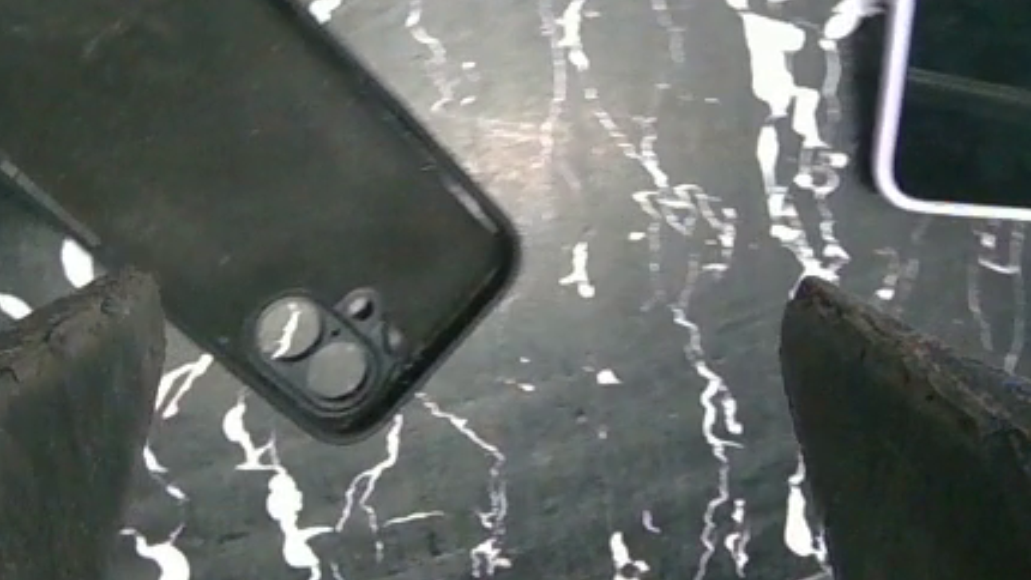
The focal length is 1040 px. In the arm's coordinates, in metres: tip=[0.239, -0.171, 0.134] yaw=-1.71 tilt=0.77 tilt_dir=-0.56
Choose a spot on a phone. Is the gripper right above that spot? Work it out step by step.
Phone: at (97, 44)
Where the gripper would land: (297, 164)
Gap right in the picture: about -0.046 m
Gap up in the picture: about 0.031 m
Picture right, in the arm's axes = (cos(yaw), sin(yaw)) = (cos(-1.71), sin(-1.71)) = (-0.139, -0.990)
Picture up, in the arm's axes = (-sin(yaw), cos(yaw)) = (0.990, -0.139)
Move = gap right * picture right + gap up * picture up = -0.046 * (-0.139, -0.990) + 0.031 * (0.990, -0.139) = (0.037, 0.041) m
Target = tip + move = (0.239, -0.171) + (0.037, 0.041) = (0.276, -0.130) m
Length of the move = sqrt(0.037^2 + 0.041^2) = 0.055 m
Lined up (within 0.02 m)? 0.055 >= 0.02, so no
